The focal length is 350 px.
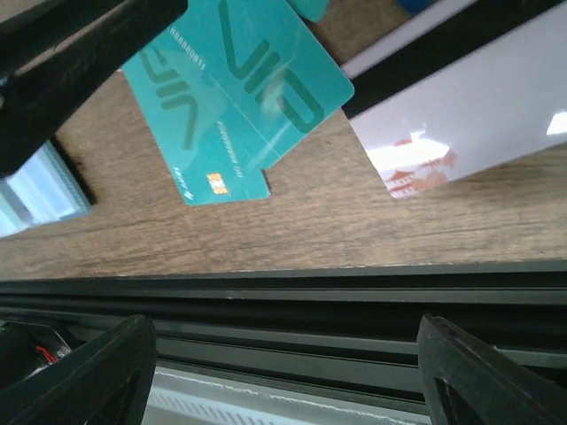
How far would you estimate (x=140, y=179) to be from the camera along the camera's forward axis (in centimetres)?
19.3

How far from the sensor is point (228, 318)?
0.771 ft

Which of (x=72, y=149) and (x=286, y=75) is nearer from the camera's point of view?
(x=286, y=75)

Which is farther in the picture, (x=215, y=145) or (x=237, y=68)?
(x=215, y=145)

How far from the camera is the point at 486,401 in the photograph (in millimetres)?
66

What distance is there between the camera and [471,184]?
122 mm

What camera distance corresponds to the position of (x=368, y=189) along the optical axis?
0.458 feet

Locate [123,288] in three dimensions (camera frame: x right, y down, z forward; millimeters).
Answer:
(-126, 60, 274)

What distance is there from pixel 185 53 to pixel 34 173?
0.139 metres

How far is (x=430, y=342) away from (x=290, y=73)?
0.327 feet

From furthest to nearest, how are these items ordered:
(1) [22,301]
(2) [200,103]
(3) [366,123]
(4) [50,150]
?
(1) [22,301] → (4) [50,150] → (2) [200,103] → (3) [366,123]

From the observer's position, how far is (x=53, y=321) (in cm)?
36.2

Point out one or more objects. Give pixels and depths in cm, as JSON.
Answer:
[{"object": "black frame rail", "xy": [283, 301], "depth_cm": 20.4}, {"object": "white card", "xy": [469, 115], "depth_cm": 11.0}]

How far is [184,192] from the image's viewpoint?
18.3 cm

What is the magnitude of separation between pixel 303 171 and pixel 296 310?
3.66 inches

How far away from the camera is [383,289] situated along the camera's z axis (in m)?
0.167

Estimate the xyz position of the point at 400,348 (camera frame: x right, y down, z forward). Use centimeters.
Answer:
(6.1, 6.9, 17.4)

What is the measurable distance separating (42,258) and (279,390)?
0.234 meters
